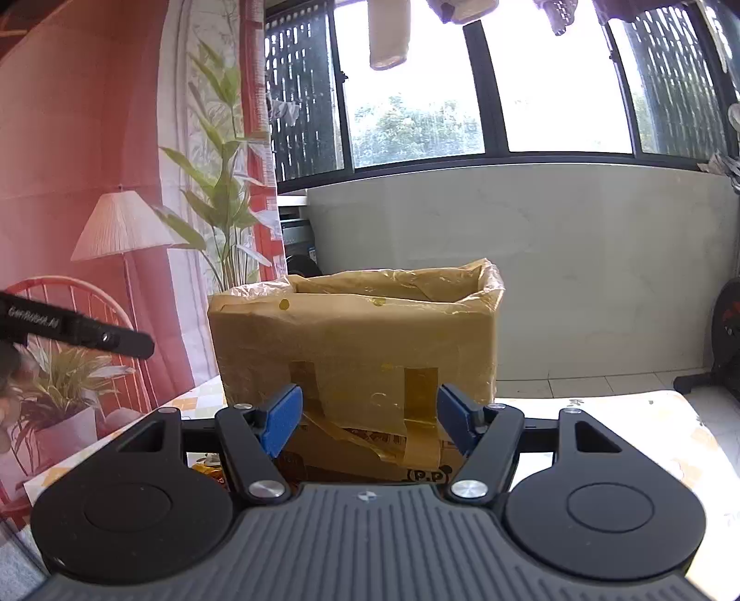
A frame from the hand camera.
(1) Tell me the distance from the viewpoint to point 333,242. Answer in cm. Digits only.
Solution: 162.4
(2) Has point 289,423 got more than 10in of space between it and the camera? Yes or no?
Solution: No
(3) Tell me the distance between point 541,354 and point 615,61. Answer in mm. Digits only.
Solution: 1541
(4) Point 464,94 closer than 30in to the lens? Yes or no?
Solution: No
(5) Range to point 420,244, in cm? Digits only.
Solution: 149.3
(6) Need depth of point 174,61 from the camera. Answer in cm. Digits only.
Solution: 56.2
